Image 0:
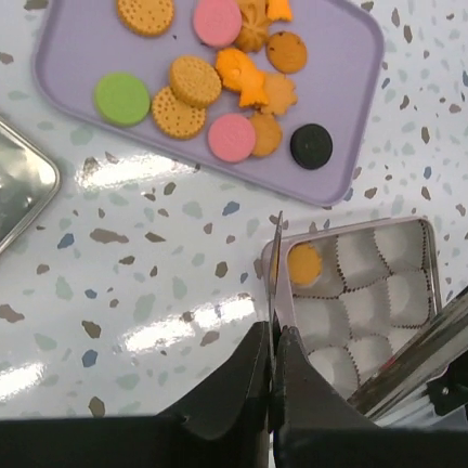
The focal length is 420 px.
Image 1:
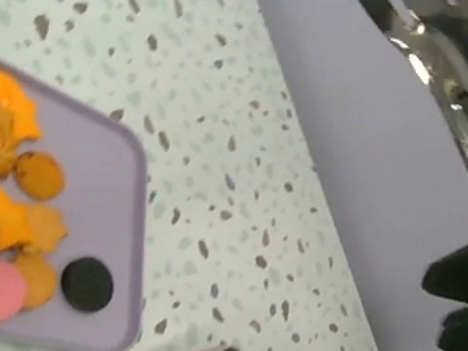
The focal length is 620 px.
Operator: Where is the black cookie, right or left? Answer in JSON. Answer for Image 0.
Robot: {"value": "right"}
